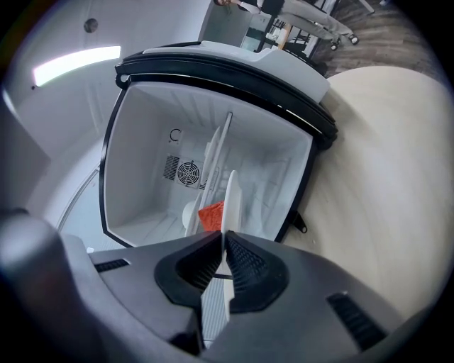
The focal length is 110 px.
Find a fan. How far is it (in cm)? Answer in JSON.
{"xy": [188, 172], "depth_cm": 37.2}
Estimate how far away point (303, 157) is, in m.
0.199
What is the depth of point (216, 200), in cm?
41.0
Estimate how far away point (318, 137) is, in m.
0.181
